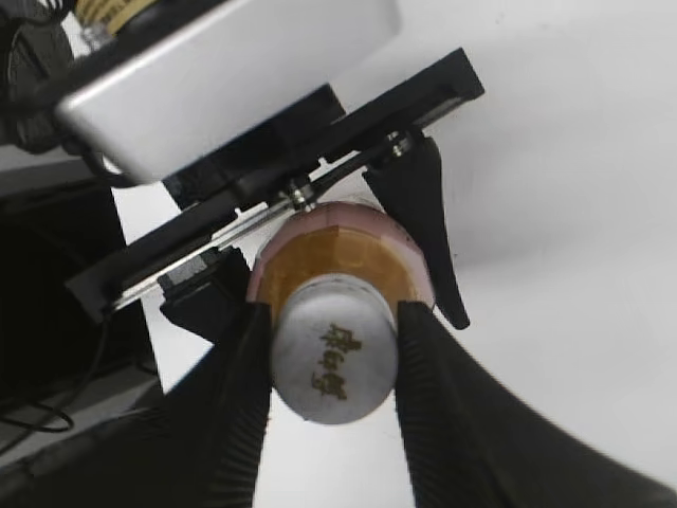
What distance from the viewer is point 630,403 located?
33.3 centimetres

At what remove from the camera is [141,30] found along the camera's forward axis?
0.10 metres

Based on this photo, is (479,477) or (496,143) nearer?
(479,477)

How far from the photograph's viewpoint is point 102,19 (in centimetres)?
10.4

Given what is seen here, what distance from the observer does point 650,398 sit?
333 mm

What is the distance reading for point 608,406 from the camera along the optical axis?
334 millimetres

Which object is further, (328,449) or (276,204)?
(328,449)

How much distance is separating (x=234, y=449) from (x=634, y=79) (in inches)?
13.10

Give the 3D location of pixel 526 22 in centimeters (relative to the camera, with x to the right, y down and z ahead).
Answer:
(11.2, -12.9, 31.8)

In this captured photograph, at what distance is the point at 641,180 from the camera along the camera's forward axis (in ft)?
1.06

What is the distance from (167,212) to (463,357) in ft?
0.92

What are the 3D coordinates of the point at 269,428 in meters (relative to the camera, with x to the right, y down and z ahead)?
(-0.047, 0.127, 0.342)

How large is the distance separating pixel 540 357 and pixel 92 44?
312 millimetres

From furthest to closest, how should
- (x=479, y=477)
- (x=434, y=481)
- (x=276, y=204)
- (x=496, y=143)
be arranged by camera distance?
(x=496, y=143)
(x=276, y=204)
(x=434, y=481)
(x=479, y=477)

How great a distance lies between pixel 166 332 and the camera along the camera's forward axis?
1.116 feet

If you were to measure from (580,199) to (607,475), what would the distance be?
29.4cm

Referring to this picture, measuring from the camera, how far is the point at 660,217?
324 millimetres

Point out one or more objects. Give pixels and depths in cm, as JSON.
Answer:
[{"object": "cap", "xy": [333, 361], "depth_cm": 11.5}]
